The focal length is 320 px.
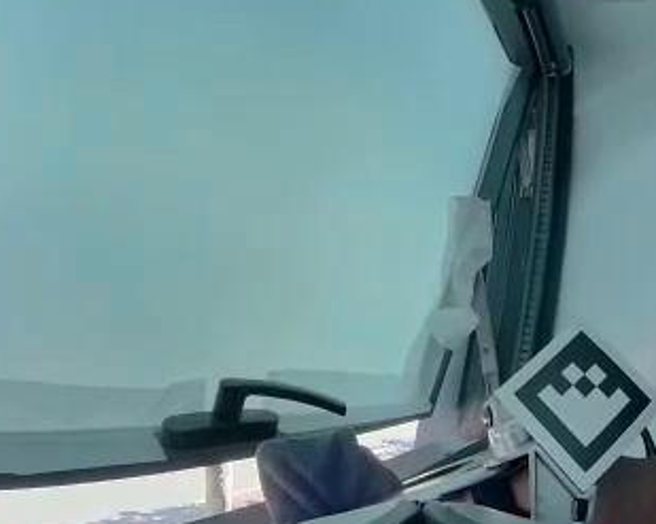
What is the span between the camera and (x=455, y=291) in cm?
51.5

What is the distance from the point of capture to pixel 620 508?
8.4 centimetres

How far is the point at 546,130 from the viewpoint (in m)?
0.55

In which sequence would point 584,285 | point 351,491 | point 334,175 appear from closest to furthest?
1. point 351,491
2. point 334,175
3. point 584,285

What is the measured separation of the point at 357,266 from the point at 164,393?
0.27 metres

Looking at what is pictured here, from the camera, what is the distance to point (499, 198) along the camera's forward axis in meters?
0.56

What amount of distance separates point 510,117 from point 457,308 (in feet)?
1.37

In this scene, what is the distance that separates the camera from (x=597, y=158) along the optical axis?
0.50 m

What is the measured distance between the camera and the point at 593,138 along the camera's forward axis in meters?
0.52

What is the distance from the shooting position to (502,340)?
1.603 feet

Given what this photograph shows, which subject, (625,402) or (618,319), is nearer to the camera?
(625,402)

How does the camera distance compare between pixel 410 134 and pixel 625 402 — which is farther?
pixel 410 134

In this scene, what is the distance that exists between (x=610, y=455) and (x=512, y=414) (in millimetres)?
51

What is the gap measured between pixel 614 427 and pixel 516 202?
1.805ft

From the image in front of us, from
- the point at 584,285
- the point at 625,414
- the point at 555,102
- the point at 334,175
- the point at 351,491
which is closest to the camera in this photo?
the point at 625,414

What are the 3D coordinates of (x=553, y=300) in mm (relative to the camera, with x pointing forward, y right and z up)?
(480, 396, -51)

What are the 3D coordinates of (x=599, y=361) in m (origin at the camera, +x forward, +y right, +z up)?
(0.114, 0.130, -0.043)

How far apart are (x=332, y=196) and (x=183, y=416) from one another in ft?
0.92

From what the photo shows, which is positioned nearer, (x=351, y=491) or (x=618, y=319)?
(x=351, y=491)

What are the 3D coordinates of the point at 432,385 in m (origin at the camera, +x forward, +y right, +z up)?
(0.531, 0.185, -0.222)

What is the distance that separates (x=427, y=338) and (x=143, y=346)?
0.45m

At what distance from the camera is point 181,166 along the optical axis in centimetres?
28.2

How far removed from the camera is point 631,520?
79mm
